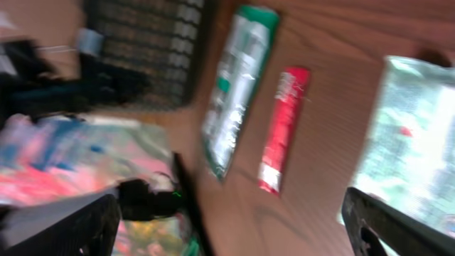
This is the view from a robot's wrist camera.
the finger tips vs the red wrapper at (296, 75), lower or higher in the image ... Lower.
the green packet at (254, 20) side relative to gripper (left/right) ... Right.
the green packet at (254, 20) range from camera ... 34.3 cm.
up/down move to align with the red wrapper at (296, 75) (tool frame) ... Up 1.5 cm.
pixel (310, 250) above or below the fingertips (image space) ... Below.
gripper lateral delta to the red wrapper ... Right 8.0 cm.
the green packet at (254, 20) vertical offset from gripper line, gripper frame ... Up 7.2 cm.
